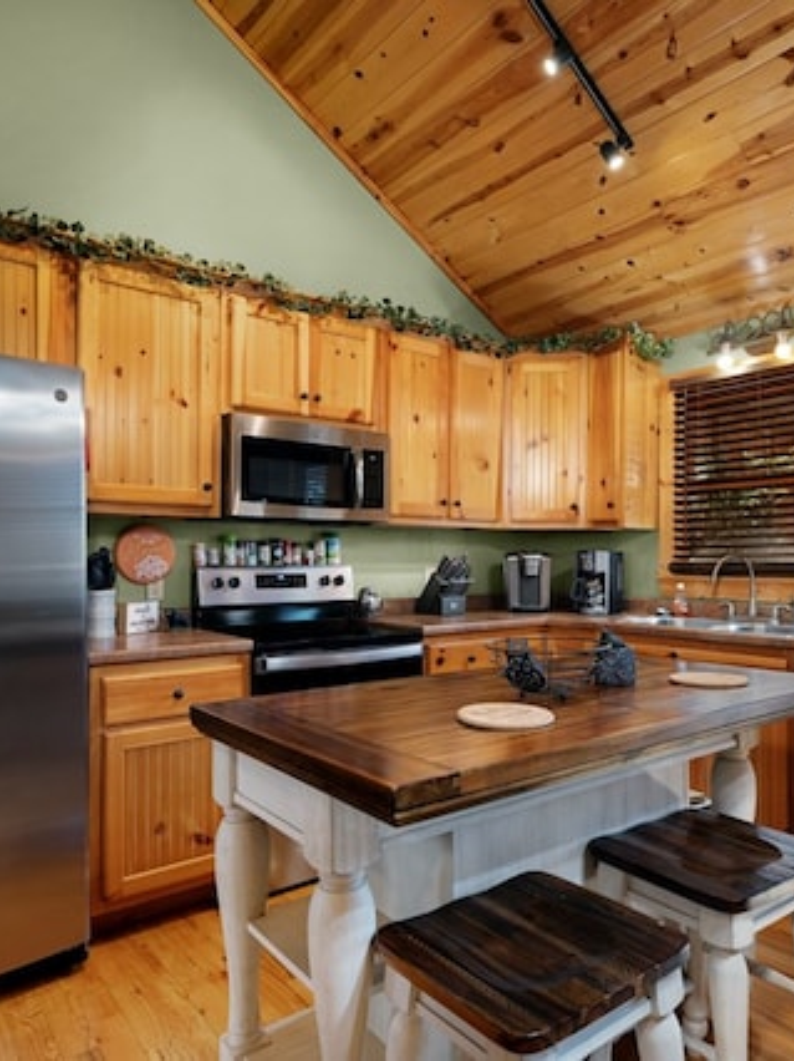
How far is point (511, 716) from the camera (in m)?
1.424
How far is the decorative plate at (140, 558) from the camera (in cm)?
306.4
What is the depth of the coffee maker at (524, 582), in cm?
403.1
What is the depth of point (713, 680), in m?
1.847
